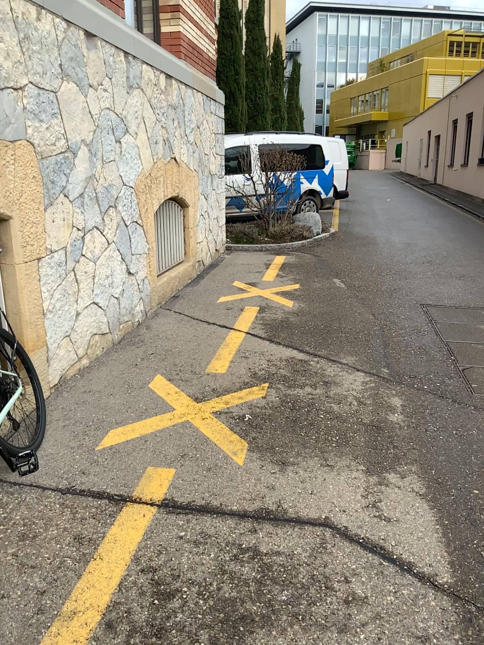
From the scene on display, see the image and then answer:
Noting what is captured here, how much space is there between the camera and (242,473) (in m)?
2.64

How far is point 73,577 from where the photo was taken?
199 centimetres

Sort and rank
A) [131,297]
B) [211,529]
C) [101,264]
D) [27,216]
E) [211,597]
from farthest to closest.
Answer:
[131,297], [101,264], [27,216], [211,529], [211,597]

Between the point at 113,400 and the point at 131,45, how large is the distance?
2993 mm

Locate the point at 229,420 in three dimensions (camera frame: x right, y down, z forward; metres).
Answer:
(-0.07, 0.62, 3.15)

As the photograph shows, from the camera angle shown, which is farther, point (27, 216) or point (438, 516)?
point (27, 216)

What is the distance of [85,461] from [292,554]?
1.18 metres

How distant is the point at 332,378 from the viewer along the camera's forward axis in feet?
12.4

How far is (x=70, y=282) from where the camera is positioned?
3.62 m

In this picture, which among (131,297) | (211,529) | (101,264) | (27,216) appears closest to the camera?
(211,529)

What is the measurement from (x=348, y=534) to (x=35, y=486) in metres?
1.45

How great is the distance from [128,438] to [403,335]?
107 inches

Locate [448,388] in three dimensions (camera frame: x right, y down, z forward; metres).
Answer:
(1.41, 0.49, 3.65)

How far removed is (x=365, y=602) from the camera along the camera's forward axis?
1903 millimetres

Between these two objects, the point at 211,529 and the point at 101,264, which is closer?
the point at 211,529

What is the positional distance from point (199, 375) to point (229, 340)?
0.71 meters

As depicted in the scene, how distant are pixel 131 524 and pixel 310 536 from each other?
2.48 ft

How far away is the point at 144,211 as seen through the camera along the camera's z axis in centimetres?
488

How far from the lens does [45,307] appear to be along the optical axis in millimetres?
3352

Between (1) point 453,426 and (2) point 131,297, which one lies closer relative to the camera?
(1) point 453,426

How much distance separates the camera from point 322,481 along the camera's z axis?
8.47ft

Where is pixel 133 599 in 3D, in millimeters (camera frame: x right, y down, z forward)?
(-378, 1000, 1888)

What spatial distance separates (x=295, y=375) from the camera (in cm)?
381
